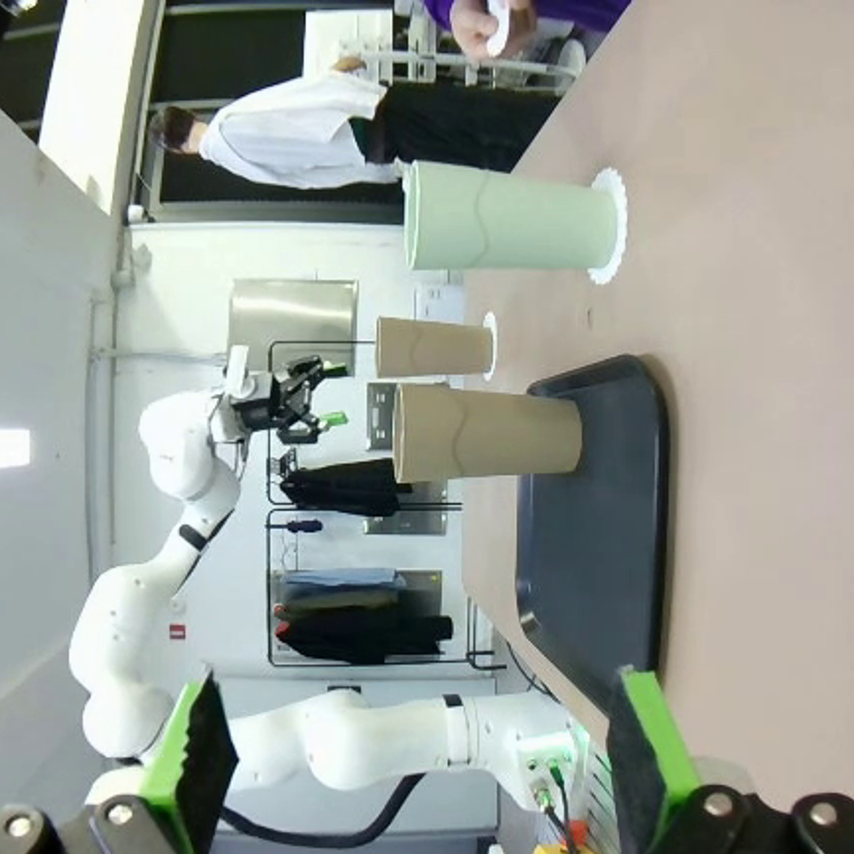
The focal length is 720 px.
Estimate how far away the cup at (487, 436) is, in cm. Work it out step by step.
Physical size: about 7.0 cm
Opposite edges: (487, 393), (487, 476)
Size in the image = 476 - 393 = 83 px
Distance = focal length * physical size / size in the image = 720 * 7.0 / 83 = 60.7 cm
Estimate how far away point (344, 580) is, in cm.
426.5
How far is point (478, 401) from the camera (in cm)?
59.3
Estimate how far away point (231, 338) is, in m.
4.14
